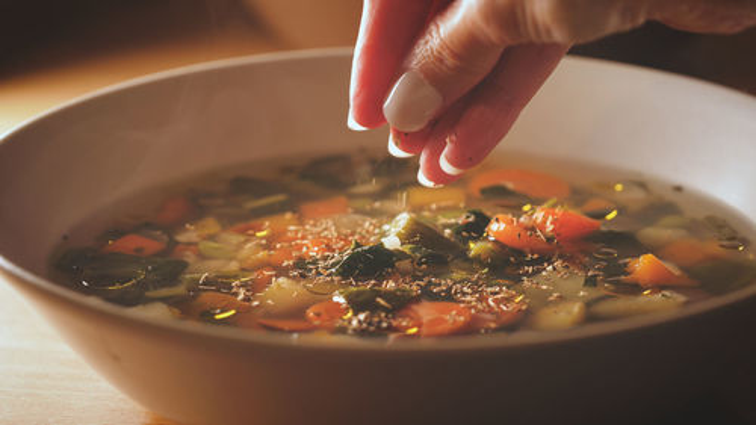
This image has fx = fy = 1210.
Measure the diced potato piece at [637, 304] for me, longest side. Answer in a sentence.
Physically, the diced potato piece at [637, 304] is about 2.3 centimetres in length.

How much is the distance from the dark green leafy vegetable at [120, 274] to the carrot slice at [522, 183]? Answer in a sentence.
In the real scene, the dark green leafy vegetable at [120, 274] and the carrot slice at [522, 183] are separated by 13.2 centimetres, point to point.

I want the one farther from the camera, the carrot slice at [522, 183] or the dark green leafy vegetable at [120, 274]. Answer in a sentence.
In this photo, of the carrot slice at [522, 183] and the dark green leafy vegetable at [120, 274], the more distant one is the carrot slice.

